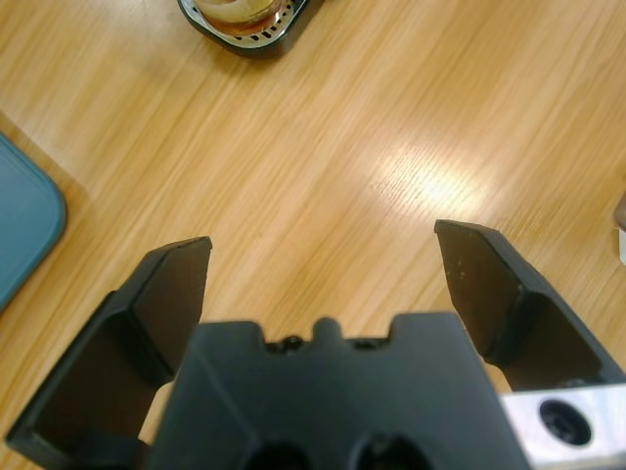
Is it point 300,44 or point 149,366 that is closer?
point 149,366

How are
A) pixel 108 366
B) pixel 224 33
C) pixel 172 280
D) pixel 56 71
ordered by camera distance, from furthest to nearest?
pixel 56 71, pixel 224 33, pixel 172 280, pixel 108 366

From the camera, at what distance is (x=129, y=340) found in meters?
0.07

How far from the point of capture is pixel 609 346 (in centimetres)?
23.5

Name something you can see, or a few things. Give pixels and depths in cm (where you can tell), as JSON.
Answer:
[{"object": "coffee", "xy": [236, 13]}, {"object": "blue tray", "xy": [22, 230], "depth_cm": 21.3}]

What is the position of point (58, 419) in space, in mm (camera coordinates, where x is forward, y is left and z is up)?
(54, 50, -32)

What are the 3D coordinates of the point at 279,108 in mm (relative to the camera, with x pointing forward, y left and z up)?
(220, 30, 110)

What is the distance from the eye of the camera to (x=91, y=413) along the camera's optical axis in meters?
0.06

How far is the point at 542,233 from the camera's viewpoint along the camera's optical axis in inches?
9.07

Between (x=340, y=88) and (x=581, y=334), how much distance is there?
0.22 metres

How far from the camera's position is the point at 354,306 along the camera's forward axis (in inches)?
8.93

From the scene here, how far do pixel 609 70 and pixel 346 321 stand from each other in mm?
300

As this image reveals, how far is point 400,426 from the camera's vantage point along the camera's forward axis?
4.1 cm

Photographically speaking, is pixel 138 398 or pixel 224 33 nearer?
pixel 138 398

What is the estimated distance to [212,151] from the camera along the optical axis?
0.22 m

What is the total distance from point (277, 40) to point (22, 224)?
230mm

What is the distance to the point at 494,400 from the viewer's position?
4.4 cm

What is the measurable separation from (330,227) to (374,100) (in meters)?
0.10
